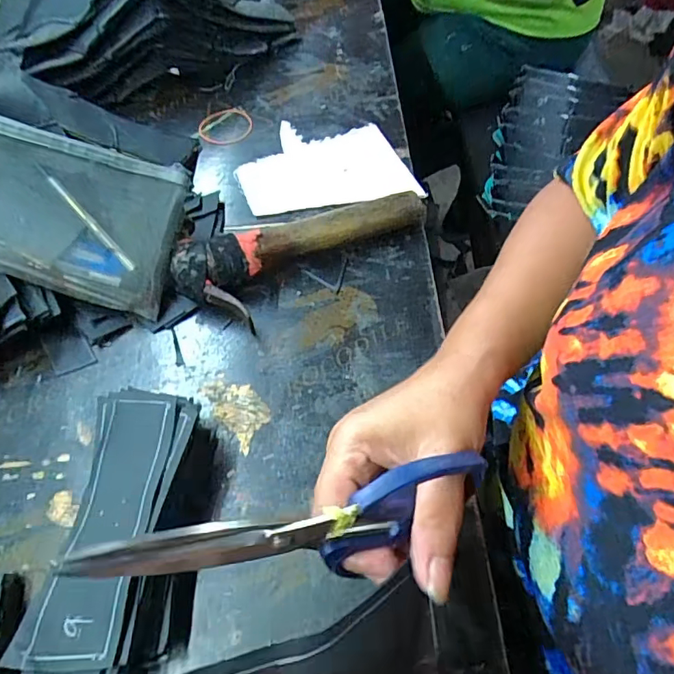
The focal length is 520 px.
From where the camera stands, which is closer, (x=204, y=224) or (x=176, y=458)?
(x=176, y=458)

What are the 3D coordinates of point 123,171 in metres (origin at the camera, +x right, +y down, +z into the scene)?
(-0.173, -0.134, 0.413)

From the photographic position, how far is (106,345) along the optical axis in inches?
16.55

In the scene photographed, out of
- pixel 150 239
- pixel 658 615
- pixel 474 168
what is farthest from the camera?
pixel 474 168

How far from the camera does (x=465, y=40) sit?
0.841 meters

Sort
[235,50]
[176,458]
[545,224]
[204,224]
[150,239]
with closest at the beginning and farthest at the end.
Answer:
[176,458]
[545,224]
[150,239]
[204,224]
[235,50]

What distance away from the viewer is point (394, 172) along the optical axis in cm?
52.2

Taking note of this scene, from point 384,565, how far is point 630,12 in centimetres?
223.4

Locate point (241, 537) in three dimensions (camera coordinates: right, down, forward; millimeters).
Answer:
(-37, 78, 201)

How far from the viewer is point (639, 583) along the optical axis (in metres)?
0.234

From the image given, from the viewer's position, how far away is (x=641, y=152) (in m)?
0.278

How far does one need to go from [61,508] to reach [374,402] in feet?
0.771

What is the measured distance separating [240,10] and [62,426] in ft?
1.643

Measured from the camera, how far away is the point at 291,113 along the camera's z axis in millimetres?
564

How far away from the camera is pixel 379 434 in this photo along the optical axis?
26.3cm

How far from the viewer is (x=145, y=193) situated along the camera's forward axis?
41.6 centimetres

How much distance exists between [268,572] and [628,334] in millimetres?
247

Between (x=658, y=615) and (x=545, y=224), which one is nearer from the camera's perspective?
(x=658, y=615)

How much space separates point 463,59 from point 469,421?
0.799 m

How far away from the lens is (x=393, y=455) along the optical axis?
261mm

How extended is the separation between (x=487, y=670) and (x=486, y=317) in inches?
7.98

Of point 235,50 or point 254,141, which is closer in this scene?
point 254,141

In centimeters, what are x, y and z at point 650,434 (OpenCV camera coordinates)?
(13.1, 4.1, 21.8)
